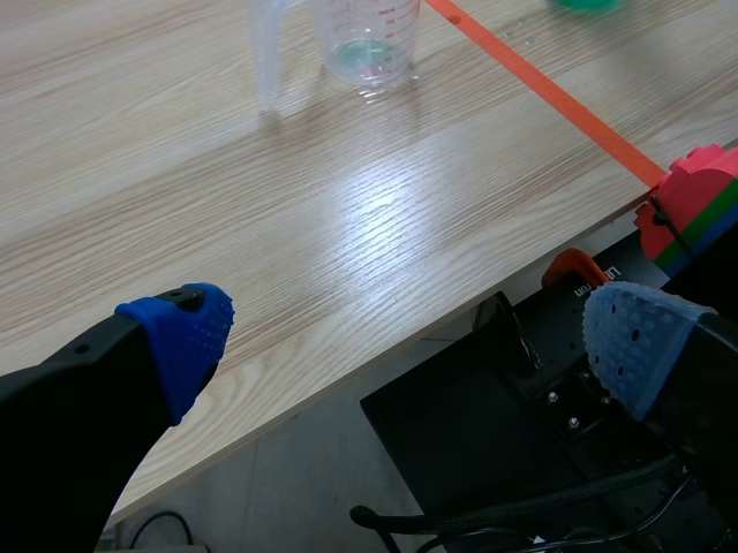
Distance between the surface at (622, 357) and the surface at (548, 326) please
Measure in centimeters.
Measured point to point, the surface at (622, 357) and the surface at (548, 326) are 42.3 cm apart.

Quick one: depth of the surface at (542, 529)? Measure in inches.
The surface at (542, 529) lies at roughly 15.7 in from the camera.

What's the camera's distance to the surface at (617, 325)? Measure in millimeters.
The estimated depth of the surface at (617, 325) from the camera is 98 mm.

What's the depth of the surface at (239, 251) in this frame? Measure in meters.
Along the camera's viewing axis, the surface at (239, 251) is 0.291 m out.

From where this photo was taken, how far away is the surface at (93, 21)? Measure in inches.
In camera coordinates, the surface at (93, 21) has a depth of 16.3 in.

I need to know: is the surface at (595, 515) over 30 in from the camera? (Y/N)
N.

